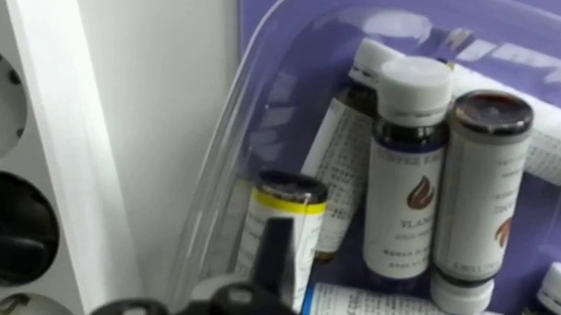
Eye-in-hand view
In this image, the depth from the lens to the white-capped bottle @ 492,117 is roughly 17 centimetres.
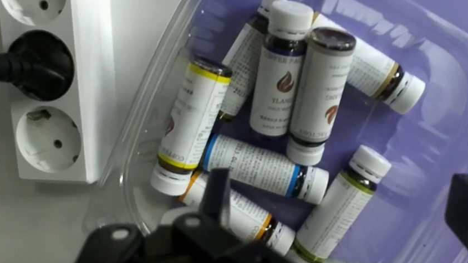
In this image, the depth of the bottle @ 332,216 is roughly 24 centimetres.
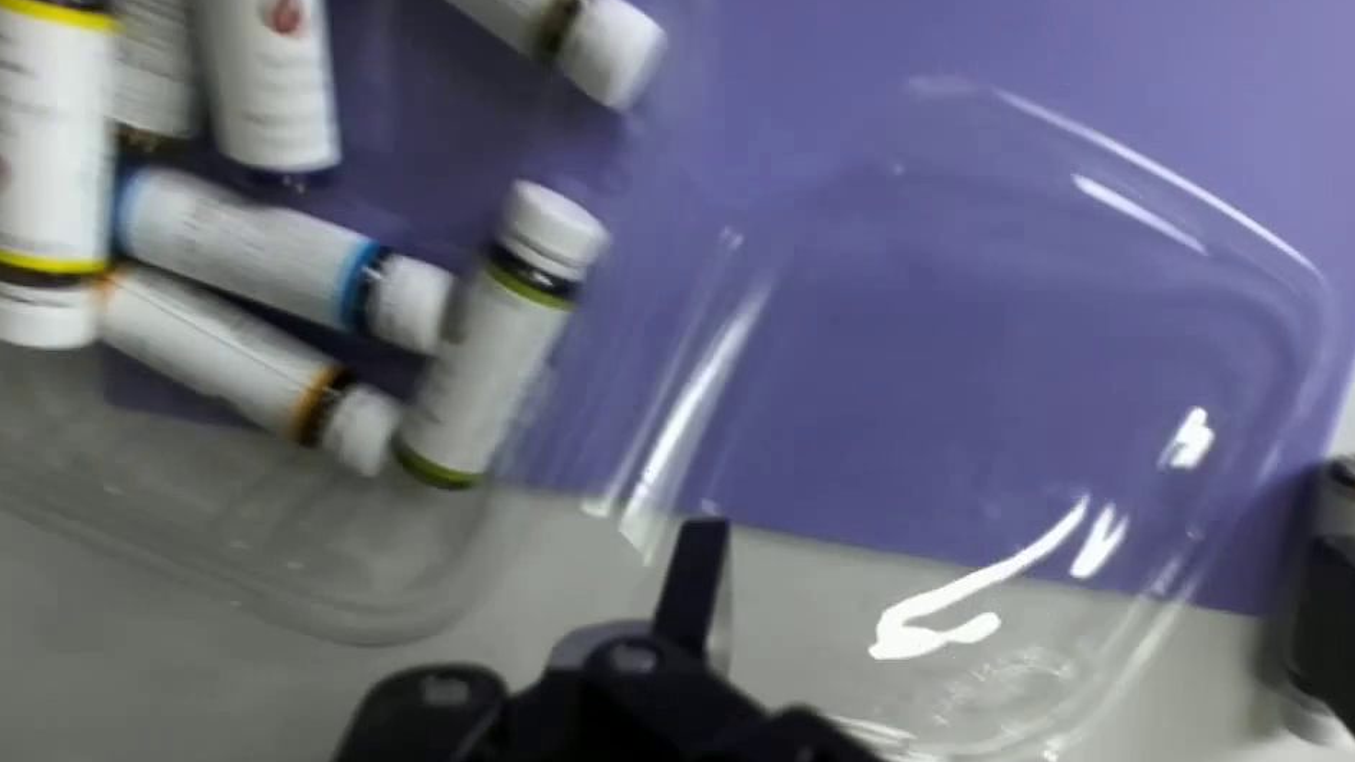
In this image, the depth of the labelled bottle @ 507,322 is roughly 26 centimetres.
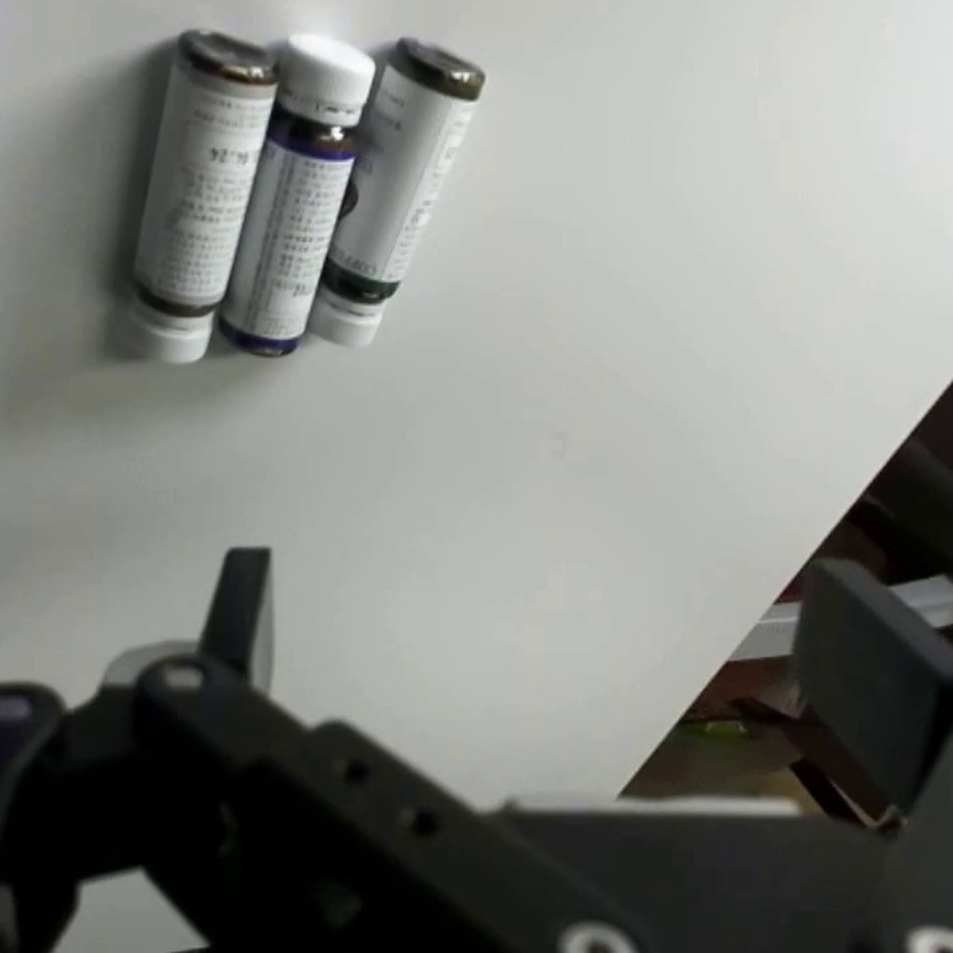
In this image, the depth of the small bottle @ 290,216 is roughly 24 centimetres.
